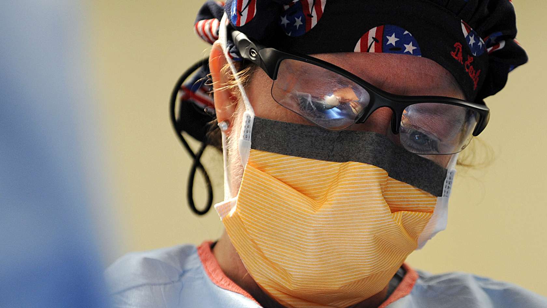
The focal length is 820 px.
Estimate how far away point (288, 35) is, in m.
0.506
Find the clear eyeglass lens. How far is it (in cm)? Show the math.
Location: (318, 94)
Edge pixels: (276, 78), (361, 110)
Span in pixels = √((361 - 276)² + (110 - 78)²) = 91 px
Actual span ≈ 5.4 cm
Depth = focal length × actual span / span in pixels = 820 × 5.4 / 91 = 48.7 cm
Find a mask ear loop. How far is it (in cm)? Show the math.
Location: (246, 114)
Edge pixels: (225, 12), (230, 198)
Span in pixels = √((230 - 225)² + (198 - 12)²) = 186 px
Actual span ≈ 11.4 cm
Depth = focal length × actual span / span in pixels = 820 × 11.4 / 186 = 50.3 cm
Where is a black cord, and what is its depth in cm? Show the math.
Location: (188, 147)
Edge pixels: (182, 74), (201, 213)
Span in pixels = √((201 - 182)² + (213 - 74)²) = 140 px
Actual span ≈ 10.7 cm
Depth = focal length × actual span / span in pixels = 820 × 10.7 / 140 = 62.7 cm
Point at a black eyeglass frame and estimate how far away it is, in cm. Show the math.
Location: (375, 94)
Edge pixels: (235, 45), (485, 126)
Span in pixels = √((485 - 235)² + (126 - 45)²) = 263 px
Actual span ≈ 15.8 cm
Depth = focal length × actual span / span in pixels = 820 × 15.8 / 263 = 49.3 cm
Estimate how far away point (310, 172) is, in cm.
48.9
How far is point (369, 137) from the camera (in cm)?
48.7
